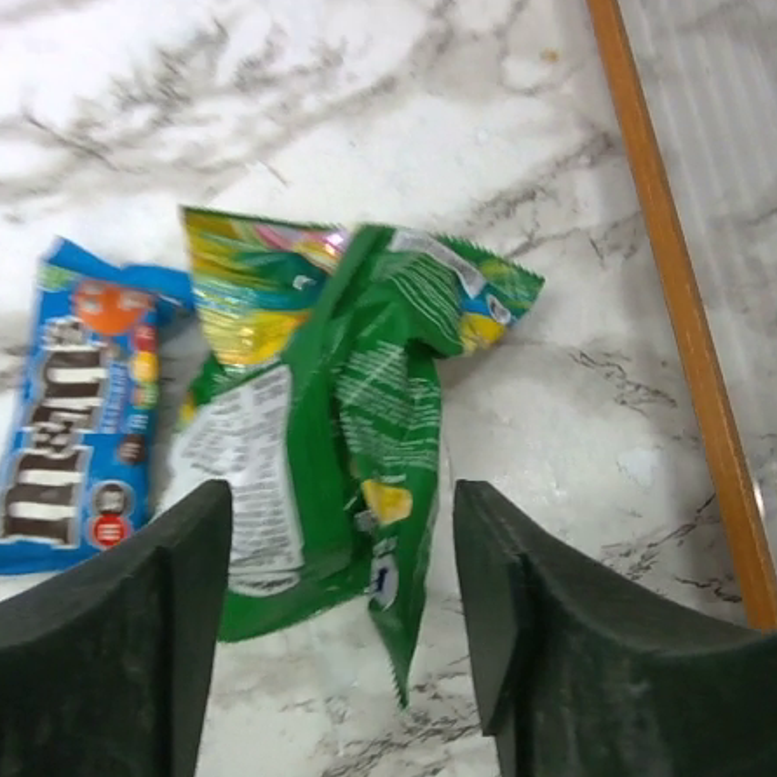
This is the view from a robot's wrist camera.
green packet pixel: (337, 459)
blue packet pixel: (75, 424)
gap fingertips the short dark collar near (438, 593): not found
